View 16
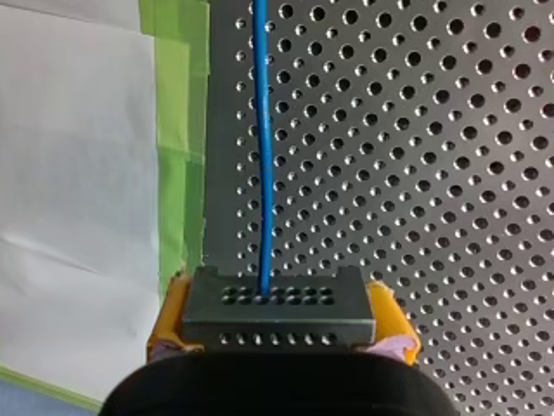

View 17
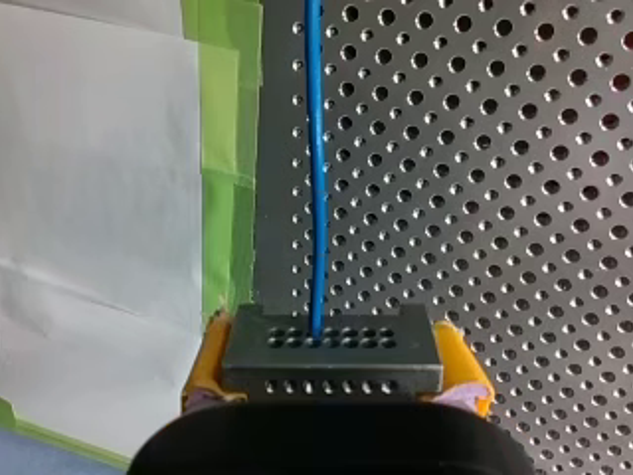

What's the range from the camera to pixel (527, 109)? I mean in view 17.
0.321 m.

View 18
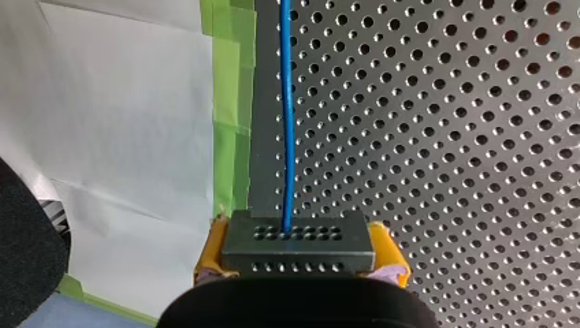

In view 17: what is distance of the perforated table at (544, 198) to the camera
0.336 m.

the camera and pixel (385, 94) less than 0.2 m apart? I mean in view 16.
Nope.

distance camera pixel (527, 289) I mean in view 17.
0.366 m.

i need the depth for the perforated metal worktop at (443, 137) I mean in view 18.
0.338 m.

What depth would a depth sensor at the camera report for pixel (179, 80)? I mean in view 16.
0.372 m.

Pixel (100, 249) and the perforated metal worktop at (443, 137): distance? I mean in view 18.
0.506 m.

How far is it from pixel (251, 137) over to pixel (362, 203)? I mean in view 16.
0.092 m.

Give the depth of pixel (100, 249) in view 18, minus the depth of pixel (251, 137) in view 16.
0.232 m.

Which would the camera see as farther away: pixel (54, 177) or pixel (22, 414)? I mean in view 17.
Pixel (22, 414).

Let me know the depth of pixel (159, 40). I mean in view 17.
0.373 m.

